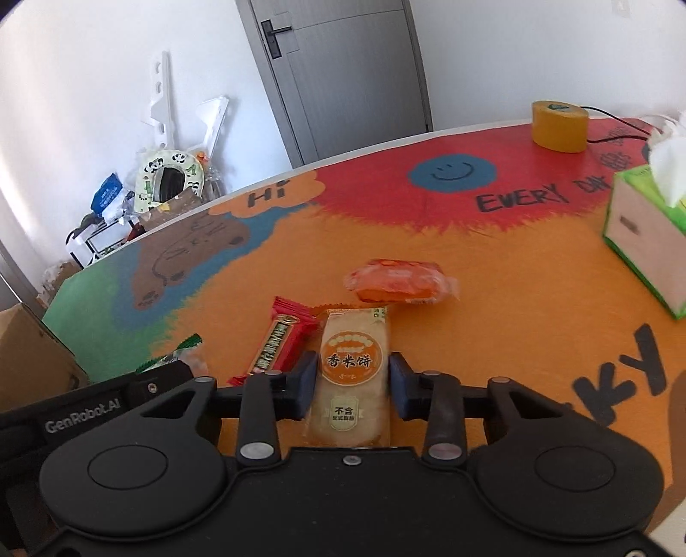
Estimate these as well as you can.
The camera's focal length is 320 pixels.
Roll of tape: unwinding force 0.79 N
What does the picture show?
A black gripper holding a packaged snack above a colourful painted table with other wrapped snacks on it.
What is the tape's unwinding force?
0.79 N
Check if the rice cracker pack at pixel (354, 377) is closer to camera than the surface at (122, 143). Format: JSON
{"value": true}
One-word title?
Gripper
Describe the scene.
A black two-jawed gripper holds a wrapped snack with an orange round label over a brightly painted table. Other wrapped snacks, a roll of yellowish tape and a tissue box sit on the table. Behind it are a grey door, white walls and a pile of assorted items.
